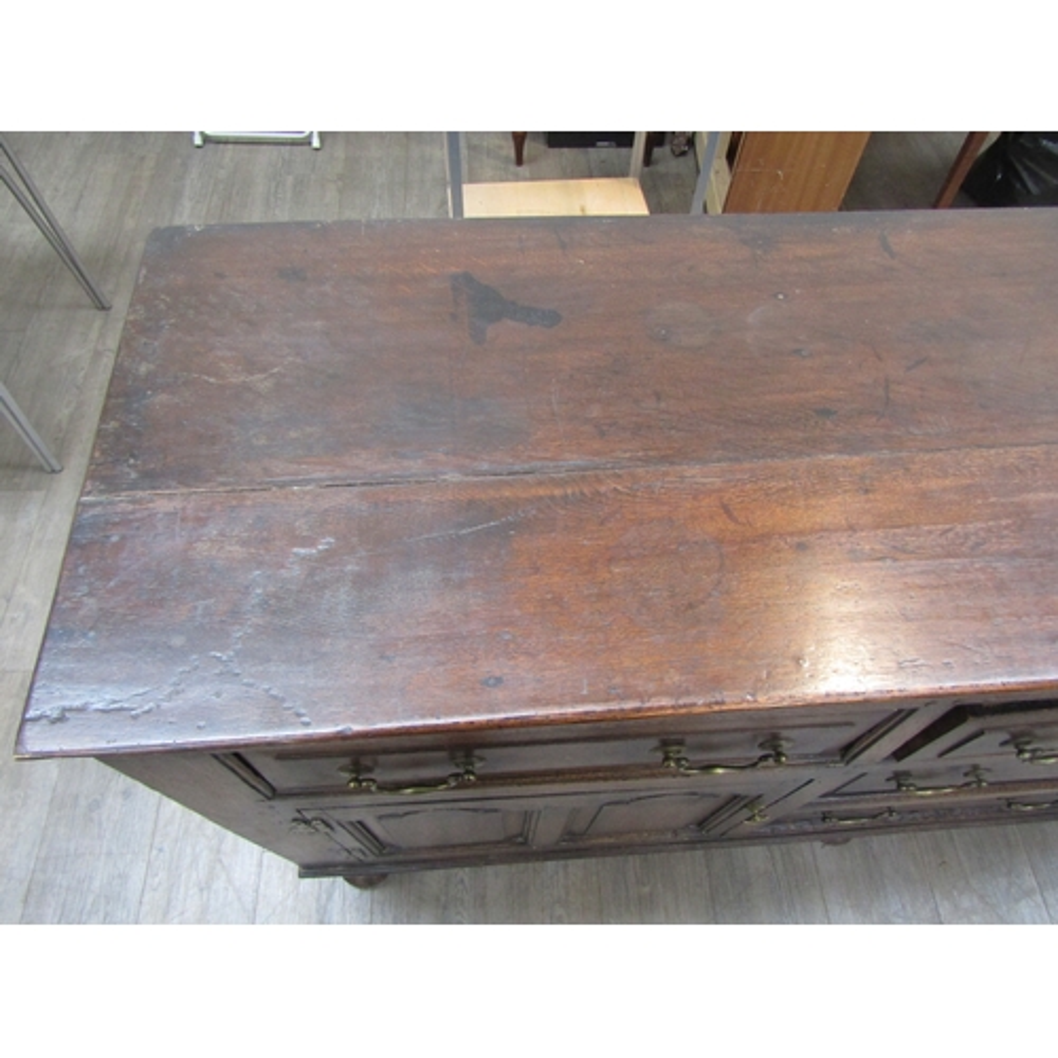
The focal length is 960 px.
1. What size is the sideboard drawer at 576,752 along its longest edge? A rough figure will do. Reply in plain English.
It comes to about 0.58 m.
2. Guess how far the brass drop handle at 413,790 is from the lens. A rough figure will do. Reply in plain English.
It's roughly 0.89 m from the lens.
3. Kindly provide the distance between the brass drop handle at 413,790 and the sideboard drawer at 576,752. A rough figure will do. Reply in plain English.
It's about 0.16 m.
4. Work out how long the brass drop handle at 413,790 is. A rough figure will do. Reply in plain English.
Probably 0.12 m.
